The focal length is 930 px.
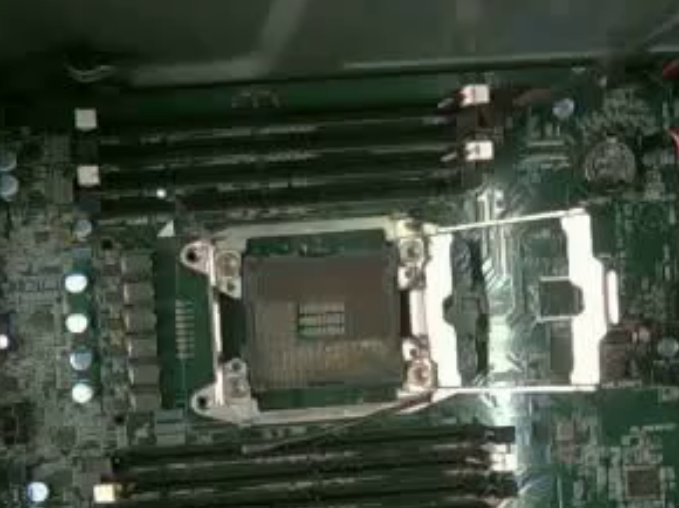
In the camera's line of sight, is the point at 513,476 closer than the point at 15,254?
No

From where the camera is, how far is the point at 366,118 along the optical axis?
364 millimetres

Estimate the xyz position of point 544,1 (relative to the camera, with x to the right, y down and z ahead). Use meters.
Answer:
(0.061, -0.077, 0.310)

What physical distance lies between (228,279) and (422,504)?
0.113 metres

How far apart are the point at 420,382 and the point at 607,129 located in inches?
4.77

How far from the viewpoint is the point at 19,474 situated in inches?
12.91

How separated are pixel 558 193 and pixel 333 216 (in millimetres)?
87

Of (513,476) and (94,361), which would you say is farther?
(513,476)

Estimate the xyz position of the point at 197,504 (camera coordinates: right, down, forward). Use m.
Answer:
(-0.053, 0.094, 0.338)

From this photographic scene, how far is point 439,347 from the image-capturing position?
13.94 inches

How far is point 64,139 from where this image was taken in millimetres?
341

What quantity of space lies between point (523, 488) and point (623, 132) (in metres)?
0.142

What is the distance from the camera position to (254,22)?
0.298 meters

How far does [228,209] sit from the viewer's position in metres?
0.352

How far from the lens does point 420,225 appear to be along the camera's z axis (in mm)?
364

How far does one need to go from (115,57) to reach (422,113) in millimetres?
118

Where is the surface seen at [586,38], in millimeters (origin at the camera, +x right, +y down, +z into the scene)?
(85, -75, 357)

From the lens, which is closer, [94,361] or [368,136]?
[94,361]

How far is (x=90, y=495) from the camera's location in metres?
0.331

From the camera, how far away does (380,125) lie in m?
0.365

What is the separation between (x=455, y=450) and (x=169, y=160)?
155mm
